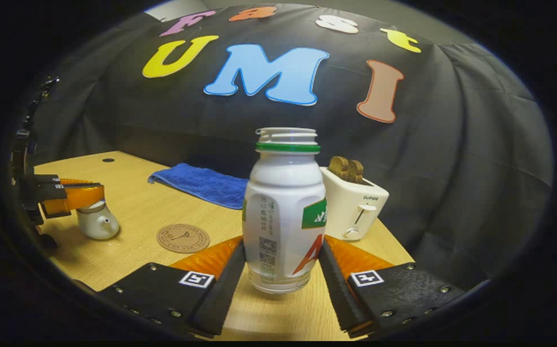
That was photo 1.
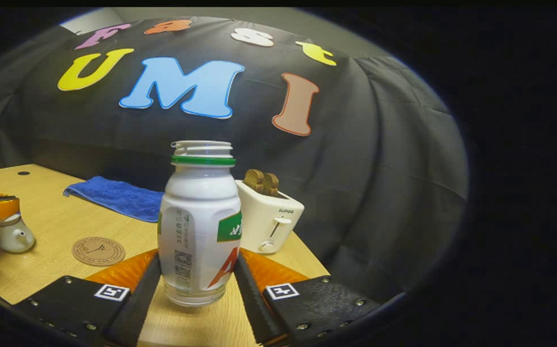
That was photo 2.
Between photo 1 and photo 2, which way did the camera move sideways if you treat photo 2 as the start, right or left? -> left
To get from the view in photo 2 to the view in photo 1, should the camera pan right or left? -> left
